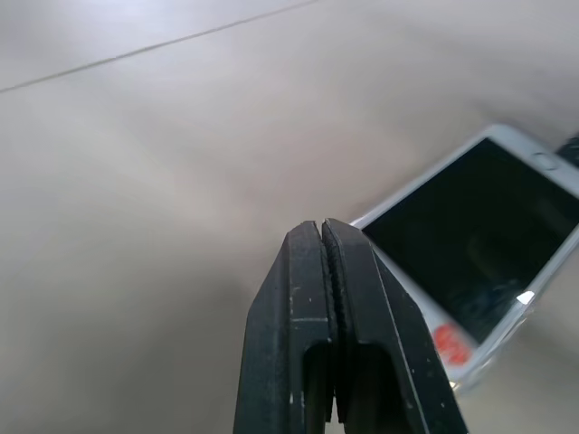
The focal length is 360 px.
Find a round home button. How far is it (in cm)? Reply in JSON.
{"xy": [544, 160], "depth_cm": 16.2}
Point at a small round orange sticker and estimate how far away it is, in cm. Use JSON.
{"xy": [455, 353], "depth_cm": 10.3}
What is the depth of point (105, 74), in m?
0.179
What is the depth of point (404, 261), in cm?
12.1
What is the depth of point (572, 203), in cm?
14.7
